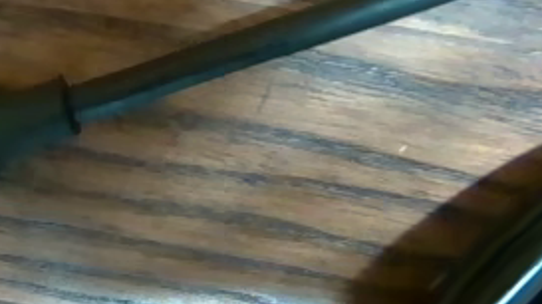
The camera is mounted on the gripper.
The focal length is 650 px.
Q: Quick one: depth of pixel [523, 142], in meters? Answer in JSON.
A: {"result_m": 0.085}
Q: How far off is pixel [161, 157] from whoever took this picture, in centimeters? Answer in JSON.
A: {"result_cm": 7.9}
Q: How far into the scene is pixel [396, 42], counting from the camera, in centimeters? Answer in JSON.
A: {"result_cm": 7.8}
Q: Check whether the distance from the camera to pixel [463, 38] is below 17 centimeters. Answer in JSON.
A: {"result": true}
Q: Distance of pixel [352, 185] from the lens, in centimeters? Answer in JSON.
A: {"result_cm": 8.4}
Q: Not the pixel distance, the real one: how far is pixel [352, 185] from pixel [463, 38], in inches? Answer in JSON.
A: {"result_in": 0.8}
